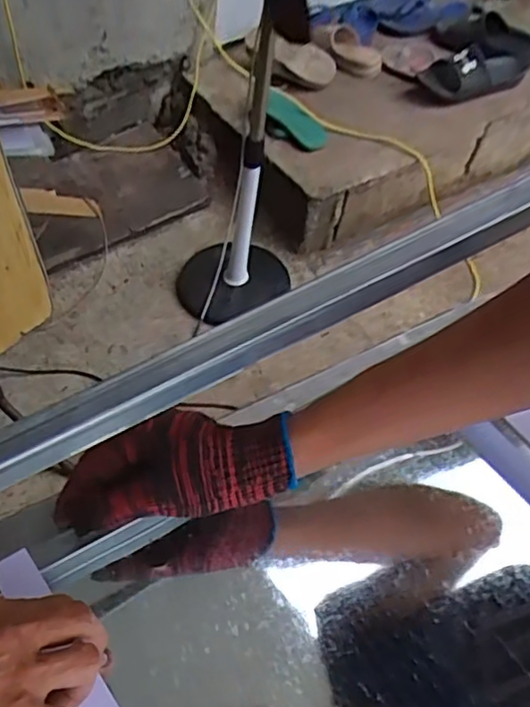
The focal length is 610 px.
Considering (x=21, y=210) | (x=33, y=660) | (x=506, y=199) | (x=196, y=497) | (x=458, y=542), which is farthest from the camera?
(x=21, y=210)

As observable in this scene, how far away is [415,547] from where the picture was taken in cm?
60.1

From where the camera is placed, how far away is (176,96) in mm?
2023

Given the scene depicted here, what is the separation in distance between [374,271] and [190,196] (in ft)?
5.126

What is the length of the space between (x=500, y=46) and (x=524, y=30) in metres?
0.099

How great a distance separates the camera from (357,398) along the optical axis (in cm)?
38.3

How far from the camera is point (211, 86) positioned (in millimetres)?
1910

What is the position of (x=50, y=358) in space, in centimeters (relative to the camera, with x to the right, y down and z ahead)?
(-50.9, 1.9, 140.7)

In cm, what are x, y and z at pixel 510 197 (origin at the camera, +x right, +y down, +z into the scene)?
(12.4, -7.2, 41.2)

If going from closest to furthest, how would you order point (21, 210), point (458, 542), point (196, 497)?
point (196, 497)
point (458, 542)
point (21, 210)

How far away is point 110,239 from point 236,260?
1.116 ft

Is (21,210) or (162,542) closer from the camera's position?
(162,542)

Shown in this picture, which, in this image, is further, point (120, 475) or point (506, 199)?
point (506, 199)

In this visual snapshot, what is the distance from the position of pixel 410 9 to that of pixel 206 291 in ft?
3.464

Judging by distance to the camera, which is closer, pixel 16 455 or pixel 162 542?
pixel 16 455

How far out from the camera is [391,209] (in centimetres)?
182.4

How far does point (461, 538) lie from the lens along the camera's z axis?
601 mm

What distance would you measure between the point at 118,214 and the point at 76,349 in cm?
49.7

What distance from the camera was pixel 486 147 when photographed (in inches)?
74.48

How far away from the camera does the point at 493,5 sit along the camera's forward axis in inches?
84.20

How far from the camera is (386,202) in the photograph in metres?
1.802

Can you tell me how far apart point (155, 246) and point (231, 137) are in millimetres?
411

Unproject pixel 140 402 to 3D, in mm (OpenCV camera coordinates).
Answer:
(-61, 26, 293)
